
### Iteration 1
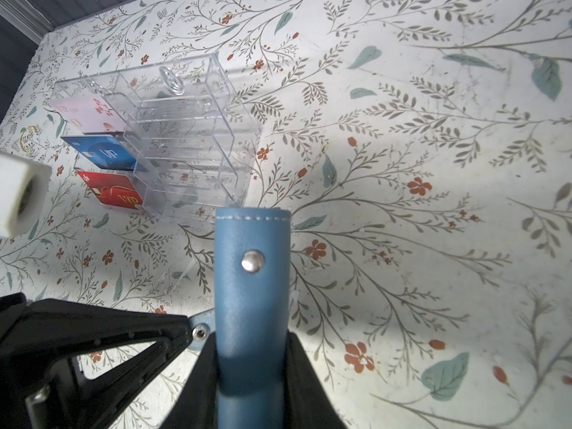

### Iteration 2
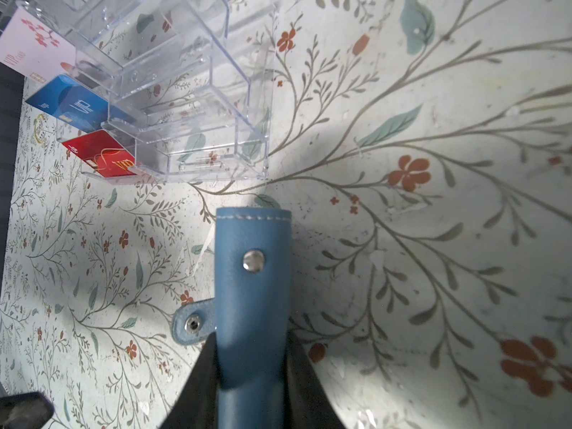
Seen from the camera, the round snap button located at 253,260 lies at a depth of 7.3 cm.
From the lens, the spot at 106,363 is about 22.2 cm away.
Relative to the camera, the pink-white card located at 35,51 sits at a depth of 14.5 cm.
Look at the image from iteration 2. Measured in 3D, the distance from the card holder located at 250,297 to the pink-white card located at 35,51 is 22.4 cm.
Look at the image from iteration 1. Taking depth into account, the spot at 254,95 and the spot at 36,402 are 27.9 cm apart.
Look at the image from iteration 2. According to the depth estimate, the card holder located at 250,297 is 7.3 cm from the camera.
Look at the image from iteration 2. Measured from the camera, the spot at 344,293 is 12.6 cm away.
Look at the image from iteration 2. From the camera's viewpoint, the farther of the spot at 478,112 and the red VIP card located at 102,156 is the red VIP card located at 102,156.
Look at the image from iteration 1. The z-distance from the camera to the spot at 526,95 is 20.0 cm.
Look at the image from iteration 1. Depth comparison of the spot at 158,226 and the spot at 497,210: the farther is the spot at 158,226.
